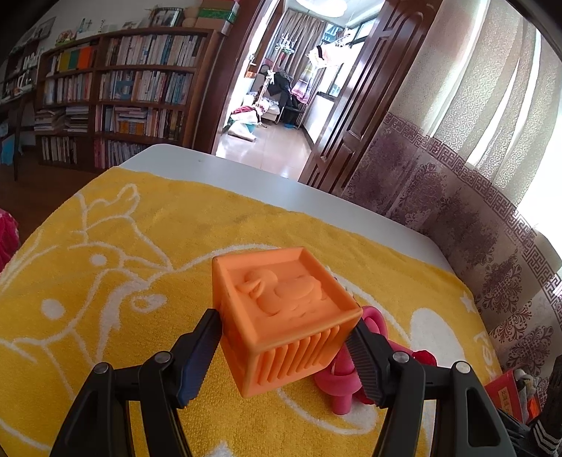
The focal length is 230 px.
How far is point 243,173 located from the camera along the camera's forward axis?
427 mm

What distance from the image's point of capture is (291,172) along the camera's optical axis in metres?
2.471

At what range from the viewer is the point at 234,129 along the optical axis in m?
2.780

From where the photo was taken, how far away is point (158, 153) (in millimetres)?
395

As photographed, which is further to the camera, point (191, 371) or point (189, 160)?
point (189, 160)

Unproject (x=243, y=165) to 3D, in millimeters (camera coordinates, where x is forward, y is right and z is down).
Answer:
(462, -78, -134)

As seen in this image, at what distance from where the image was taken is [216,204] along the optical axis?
0.306 m

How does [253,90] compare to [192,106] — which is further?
[253,90]

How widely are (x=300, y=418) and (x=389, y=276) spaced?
0.258 metres

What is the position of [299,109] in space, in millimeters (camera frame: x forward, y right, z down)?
(4019, 346, -2349)

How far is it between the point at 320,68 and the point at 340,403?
14.711 ft

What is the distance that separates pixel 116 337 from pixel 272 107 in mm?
4288

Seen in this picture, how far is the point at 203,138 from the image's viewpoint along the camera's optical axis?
1.451 m

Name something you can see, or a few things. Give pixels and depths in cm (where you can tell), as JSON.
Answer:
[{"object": "bookshelf", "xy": [131, 96], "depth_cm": 105.1}, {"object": "yellow towel", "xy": [94, 324], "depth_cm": 12.2}, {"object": "orange soft cube", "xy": [283, 320], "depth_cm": 8.2}, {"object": "red box", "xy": [506, 391]}]

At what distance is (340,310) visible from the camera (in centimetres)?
9.2

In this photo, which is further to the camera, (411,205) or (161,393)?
(411,205)

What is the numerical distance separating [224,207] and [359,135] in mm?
983

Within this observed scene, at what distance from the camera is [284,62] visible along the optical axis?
3.621m
